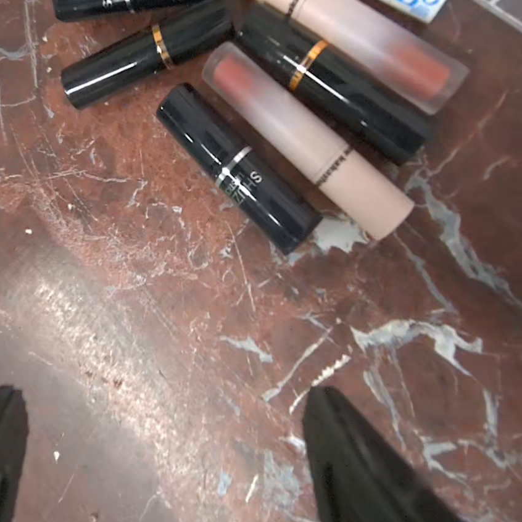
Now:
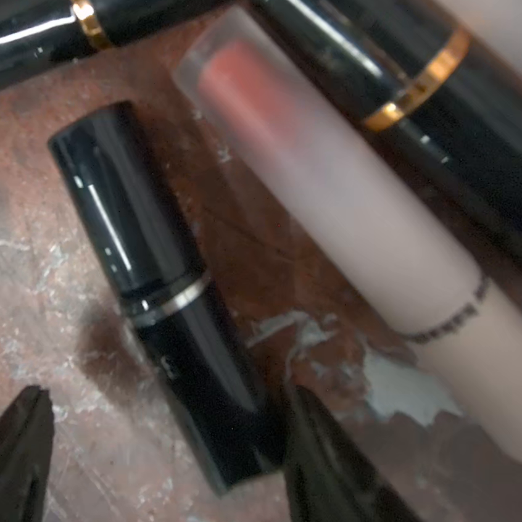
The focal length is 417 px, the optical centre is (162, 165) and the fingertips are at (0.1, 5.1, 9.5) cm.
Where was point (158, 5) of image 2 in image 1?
[193, 44]
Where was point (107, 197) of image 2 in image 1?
[189, 124]
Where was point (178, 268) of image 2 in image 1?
[231, 146]
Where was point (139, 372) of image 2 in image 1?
[188, 245]
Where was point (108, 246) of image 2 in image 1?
[195, 145]
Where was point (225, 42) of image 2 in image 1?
[224, 57]
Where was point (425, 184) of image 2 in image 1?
[318, 109]
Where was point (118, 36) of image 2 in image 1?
[176, 59]
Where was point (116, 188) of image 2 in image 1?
[192, 119]
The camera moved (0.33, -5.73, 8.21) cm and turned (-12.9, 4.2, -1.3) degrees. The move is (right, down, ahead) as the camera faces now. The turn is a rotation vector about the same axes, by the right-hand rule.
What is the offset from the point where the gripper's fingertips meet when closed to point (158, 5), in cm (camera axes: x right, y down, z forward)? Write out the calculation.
Match in image 1: (193, 44)
Lens distortion: small, but non-square pixels can throw off triangulation
Depth by eye ~ 7.7 cm
Right of the camera ~ -0.1 cm
Down from the camera ~ -2.8 cm
From the fingertips = (right, down, depth) - fingertips = (-0.1, -2.8, 7.7) - (0.1, 5.1, 9.5) = (-0.2, -7.9, -1.8) cm
Is that point where the fingertips would close? no
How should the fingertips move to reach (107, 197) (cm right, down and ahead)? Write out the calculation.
Match in image 1: (189, 124)
Lens distortion: small
Without the rotation = (189, 124) rotated by (12.9, -4.2, 1.3) degrees = (161, 26)
Parallax in y = 26 - 197 = -171 px
Pixels from centre = 26 - 165 = -139 px
Depth = (focal length * move down - pixels from centre * move ahead) / parallax = (417 * (-5.73) - (-139) * 8.21) / (-171) = (-2389.41 - (-1141.19)) / (-171) = -1248.22 / (-171) = 7.3 cm
Right of the camera = (x - centre x) * depth / focal length = (107 - 162) * 7.3 / 417 = -1.0 cm
Down from the camera = (y - centre y) * depth / focal length = (197 - 165) * 7.3 / 417 = 0.6 cm
From the fingertips = (right, down, depth) - fingertips = (-1.0, 0.6, 7.3) - (0.1, 5.1, 9.5) = (-1.1, -4.5, -2.2) cm
Is that point where the fingertips would close? no
